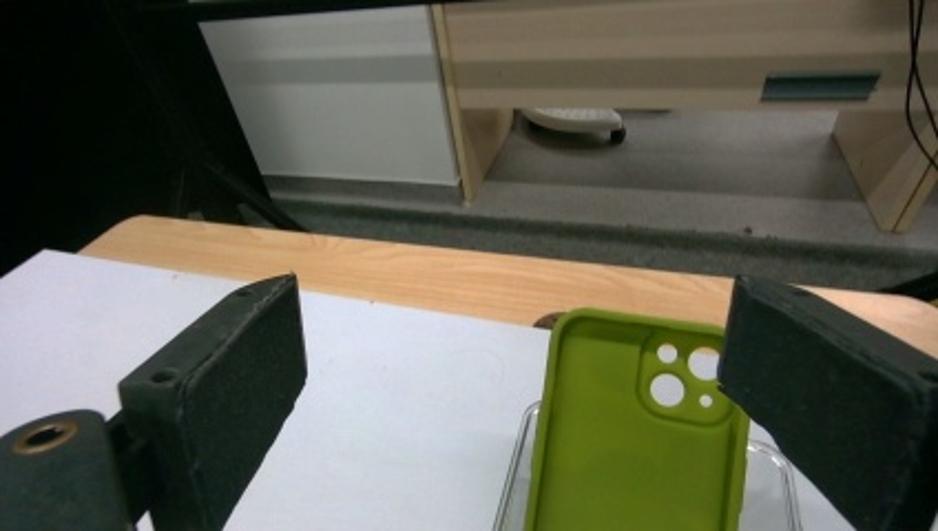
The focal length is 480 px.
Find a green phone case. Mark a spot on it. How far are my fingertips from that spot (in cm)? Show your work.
Where the fingertips would meet: at (505, 292), depth: about 11.2 cm
Green phone case: at (636, 428), depth: about 19.2 cm
Ahead = object depth - fingertip depth = 19.2 - 11.2 = 8.0 cm
Right of the fingertips: about 5.9 cm
Down from the fingertips: about 5.9 cm
Total distance = sqrt(ahead^2 + right^2 + down^2) = sqrt(8.0^2 + 5.9^2 + 5.9^2) = 11.6 cm
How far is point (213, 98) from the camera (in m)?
1.35
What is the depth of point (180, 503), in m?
0.06
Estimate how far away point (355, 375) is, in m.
0.33
